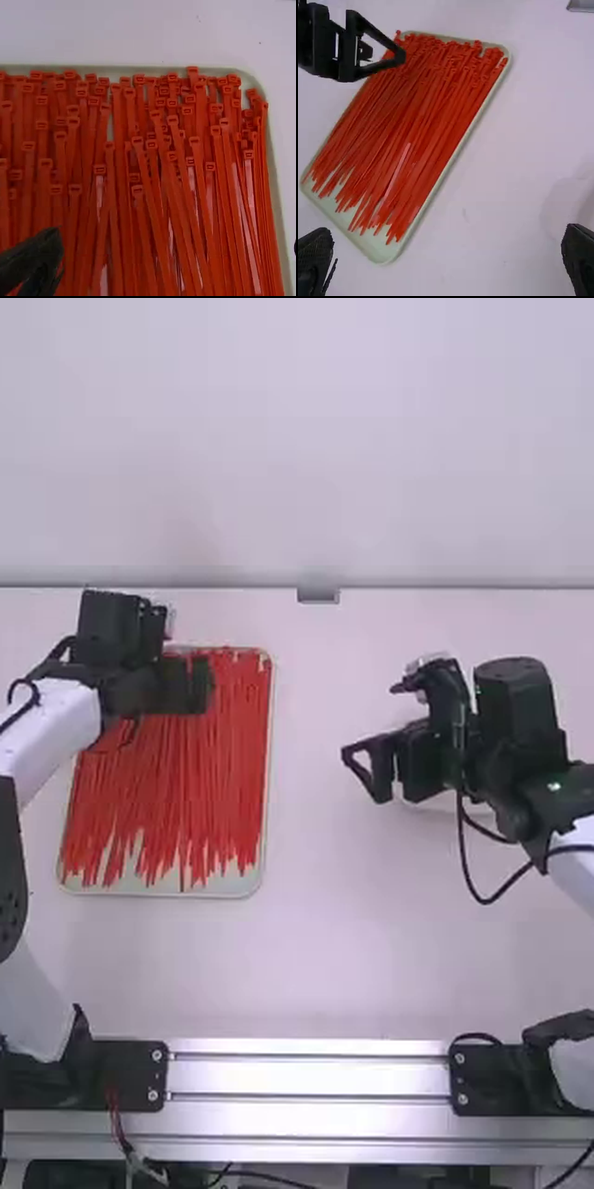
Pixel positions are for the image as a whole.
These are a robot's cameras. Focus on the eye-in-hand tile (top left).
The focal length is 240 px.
What lateral offset separates the pale tray near (272, 184) from the gripper's fingertips?
A. left: 8.4cm
B. right: 8.4cm
B

If the gripper moves 5.9cm in the direction it points, is it still short of the pale tray near (272, 184), or not?
A. Yes
B. No
A

